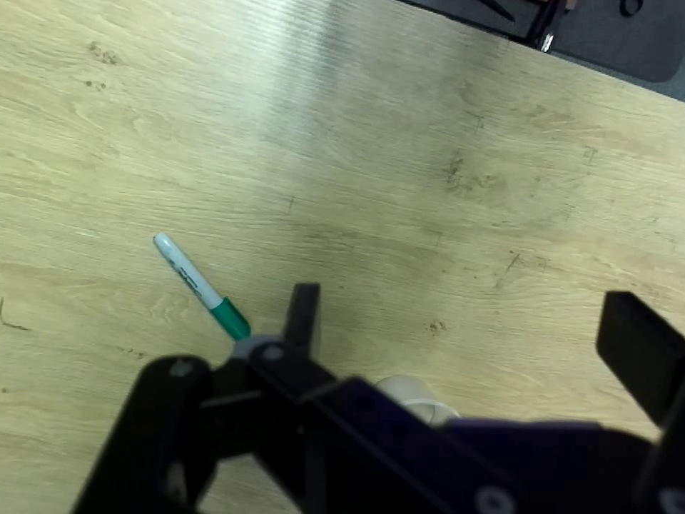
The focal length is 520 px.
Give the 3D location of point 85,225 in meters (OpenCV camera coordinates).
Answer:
(-0.241, -0.029, 0.497)

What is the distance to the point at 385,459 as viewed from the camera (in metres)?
0.08

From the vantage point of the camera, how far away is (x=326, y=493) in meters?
0.10

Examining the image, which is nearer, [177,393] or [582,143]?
[177,393]

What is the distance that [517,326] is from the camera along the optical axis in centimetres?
57.7

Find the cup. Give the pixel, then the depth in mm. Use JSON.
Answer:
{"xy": [407, 389], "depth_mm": 550}

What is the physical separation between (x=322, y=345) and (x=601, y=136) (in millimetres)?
360

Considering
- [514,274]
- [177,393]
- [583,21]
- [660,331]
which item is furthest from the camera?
[583,21]

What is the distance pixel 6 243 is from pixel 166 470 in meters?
0.50

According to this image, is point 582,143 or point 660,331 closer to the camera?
point 660,331

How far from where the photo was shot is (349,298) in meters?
0.55

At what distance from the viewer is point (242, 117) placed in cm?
48.5

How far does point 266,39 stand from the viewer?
47.0cm

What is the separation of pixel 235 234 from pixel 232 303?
0.07 metres

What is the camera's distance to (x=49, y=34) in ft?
1.48

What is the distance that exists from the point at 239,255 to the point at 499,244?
269 millimetres

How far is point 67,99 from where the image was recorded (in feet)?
1.53

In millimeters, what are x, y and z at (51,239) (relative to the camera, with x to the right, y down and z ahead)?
(-273, -16, 496)
